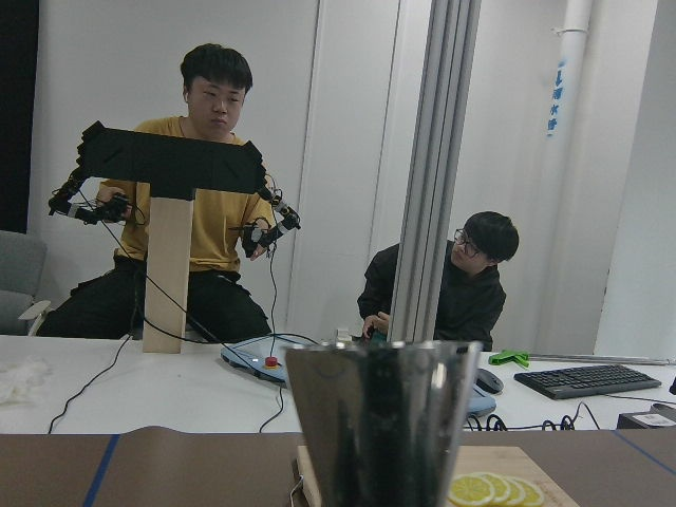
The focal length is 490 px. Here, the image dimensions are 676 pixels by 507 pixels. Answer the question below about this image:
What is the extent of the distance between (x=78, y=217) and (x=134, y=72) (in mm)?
1212

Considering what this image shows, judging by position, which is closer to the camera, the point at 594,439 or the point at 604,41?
the point at 594,439

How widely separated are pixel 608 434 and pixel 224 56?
1.263 metres

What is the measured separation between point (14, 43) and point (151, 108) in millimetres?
596

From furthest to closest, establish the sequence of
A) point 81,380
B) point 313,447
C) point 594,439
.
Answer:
point 81,380 > point 594,439 > point 313,447

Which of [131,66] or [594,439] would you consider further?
[131,66]

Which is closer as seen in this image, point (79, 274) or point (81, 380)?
point (81, 380)

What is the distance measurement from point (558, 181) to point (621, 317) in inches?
30.47

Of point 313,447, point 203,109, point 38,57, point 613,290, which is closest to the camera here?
point 313,447

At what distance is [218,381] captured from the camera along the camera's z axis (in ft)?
3.692

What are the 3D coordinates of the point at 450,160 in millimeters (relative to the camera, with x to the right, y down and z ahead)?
(156, -134, 686)

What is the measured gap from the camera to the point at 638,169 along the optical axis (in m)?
2.289

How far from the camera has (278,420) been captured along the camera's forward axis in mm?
971

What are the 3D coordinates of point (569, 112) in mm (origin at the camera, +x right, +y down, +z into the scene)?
(1221, -759, 2590)

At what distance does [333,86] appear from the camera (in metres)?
2.546

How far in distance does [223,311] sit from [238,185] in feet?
1.504

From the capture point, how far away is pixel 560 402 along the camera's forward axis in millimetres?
1223

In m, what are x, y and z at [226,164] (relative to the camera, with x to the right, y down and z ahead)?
(-0.278, -0.228, 1.219)

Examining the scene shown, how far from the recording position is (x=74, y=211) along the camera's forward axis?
135.5 centimetres

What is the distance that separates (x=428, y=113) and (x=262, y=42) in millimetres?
2018

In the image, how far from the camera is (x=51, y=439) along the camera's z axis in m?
0.632

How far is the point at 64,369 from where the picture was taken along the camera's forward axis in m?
1.095

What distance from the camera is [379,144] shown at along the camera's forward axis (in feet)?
8.725
